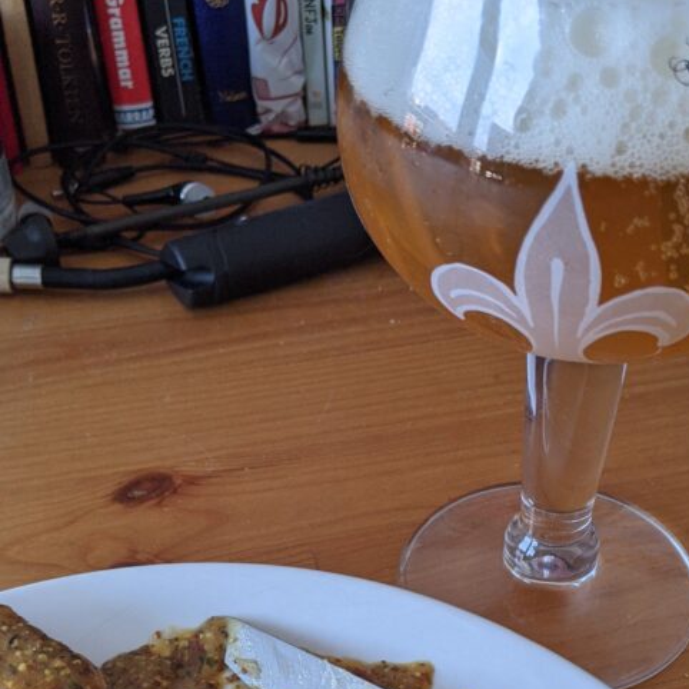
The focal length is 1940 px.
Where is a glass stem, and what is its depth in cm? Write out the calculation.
Pixel: (563, 471)
Edges: (545, 583), (578, 362)
Size in pixels = sqrt((578 - 545)**2 + (583 - 362)**2) = 223 px
Physical size ~ 5.7 cm
Distance from the camera = focal length * physical size / size in pixels = 1940 * 5.7 / 223 = 49.6 cm
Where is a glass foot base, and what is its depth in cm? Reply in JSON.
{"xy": [569, 613], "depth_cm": 50.5}
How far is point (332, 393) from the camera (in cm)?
57.3
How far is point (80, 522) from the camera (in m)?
0.534
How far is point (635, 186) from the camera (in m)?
0.393
